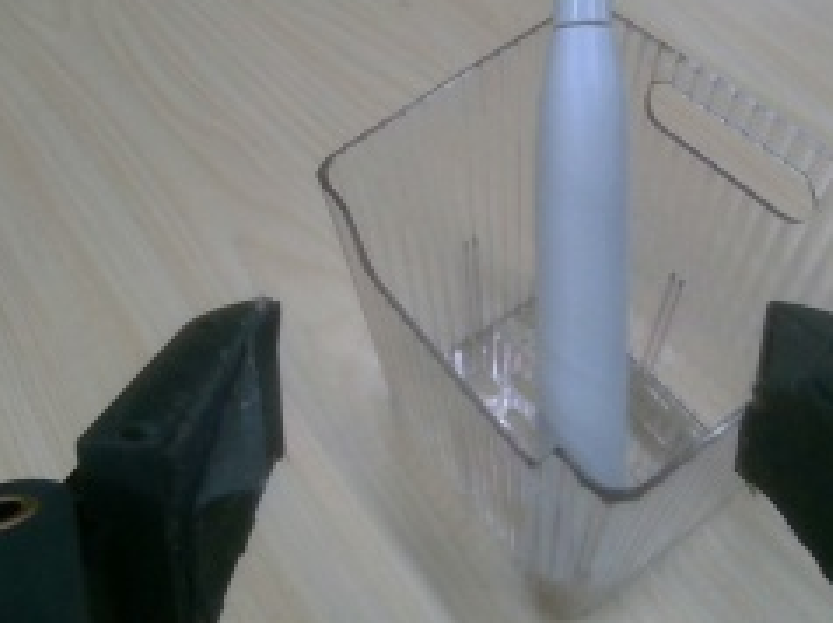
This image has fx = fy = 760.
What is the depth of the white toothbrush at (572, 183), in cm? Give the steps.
Real span ≈ 2.2 cm
Endpoints: (535, 184), (623, 183)
Span in pixels = √((623 - 535)² + (184 - 183)²) = 88 px
Depth = focal length · real span / span in pixels = 760 · 2.2 / 88 = 19.0 cm
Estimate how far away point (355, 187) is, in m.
0.196
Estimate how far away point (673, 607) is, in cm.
22.3
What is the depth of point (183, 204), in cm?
32.6
